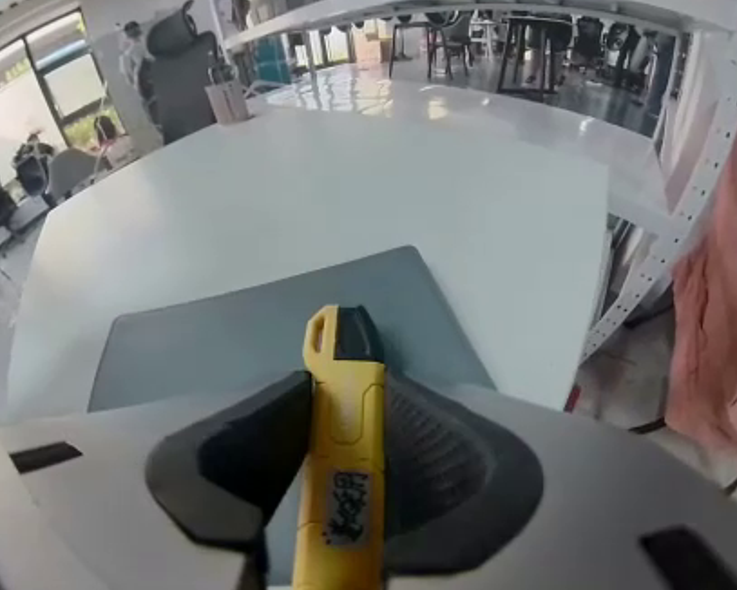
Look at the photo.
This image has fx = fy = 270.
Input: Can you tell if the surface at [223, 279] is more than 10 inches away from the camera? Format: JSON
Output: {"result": false}
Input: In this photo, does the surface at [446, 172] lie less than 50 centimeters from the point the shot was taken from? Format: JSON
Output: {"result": true}
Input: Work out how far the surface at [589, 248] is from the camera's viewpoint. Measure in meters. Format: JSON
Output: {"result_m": 0.200}
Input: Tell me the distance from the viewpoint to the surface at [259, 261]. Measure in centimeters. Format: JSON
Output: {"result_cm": 23.1}
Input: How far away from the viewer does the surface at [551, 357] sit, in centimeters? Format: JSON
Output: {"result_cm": 15.2}
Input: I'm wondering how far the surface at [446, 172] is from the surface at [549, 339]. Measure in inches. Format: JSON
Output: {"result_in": 8.6}
